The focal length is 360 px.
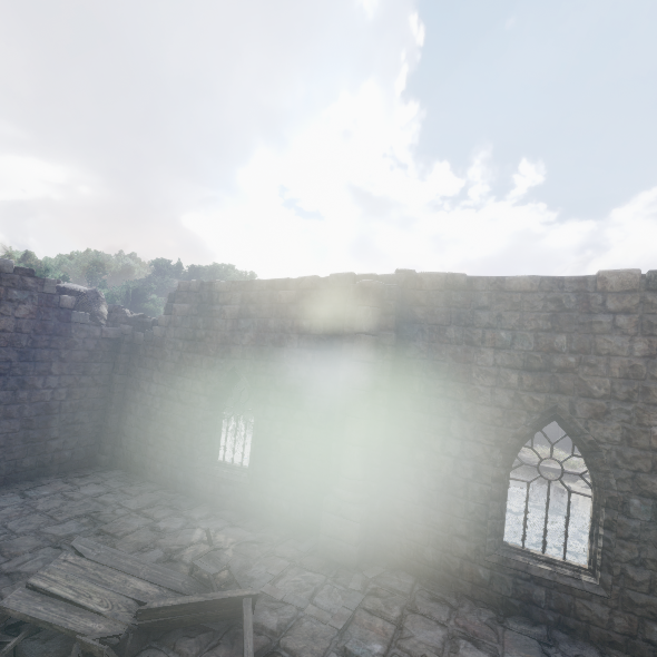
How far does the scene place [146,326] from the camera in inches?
541

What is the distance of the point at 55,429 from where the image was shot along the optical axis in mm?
11525

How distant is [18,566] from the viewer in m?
7.16

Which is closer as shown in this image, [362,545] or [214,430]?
[362,545]

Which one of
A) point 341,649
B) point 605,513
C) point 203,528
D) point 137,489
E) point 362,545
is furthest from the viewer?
point 137,489

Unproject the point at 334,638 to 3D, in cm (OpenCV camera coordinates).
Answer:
(11, 524, 589)

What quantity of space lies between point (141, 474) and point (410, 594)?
9438mm

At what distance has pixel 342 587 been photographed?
722 centimetres

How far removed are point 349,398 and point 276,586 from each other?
4.14 m

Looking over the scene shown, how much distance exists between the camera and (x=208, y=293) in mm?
11644

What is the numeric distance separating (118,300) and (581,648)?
70923 millimetres

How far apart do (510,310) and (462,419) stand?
261 centimetres

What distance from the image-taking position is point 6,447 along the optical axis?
10442mm

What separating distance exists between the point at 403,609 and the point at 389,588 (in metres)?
0.62

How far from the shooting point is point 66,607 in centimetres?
546

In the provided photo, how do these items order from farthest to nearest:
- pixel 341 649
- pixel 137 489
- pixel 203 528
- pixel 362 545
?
pixel 137 489
pixel 203 528
pixel 362 545
pixel 341 649

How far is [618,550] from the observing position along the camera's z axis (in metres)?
6.34

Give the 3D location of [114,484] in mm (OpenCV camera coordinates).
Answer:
(-6804, 4991, 11294)

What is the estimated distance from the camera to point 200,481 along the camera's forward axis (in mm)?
11020

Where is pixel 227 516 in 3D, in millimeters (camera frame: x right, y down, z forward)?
(-2848, 5329, 10000)

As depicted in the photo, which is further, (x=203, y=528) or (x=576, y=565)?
(x=203, y=528)

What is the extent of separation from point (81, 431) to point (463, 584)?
1246 centimetres

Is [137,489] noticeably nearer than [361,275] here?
No
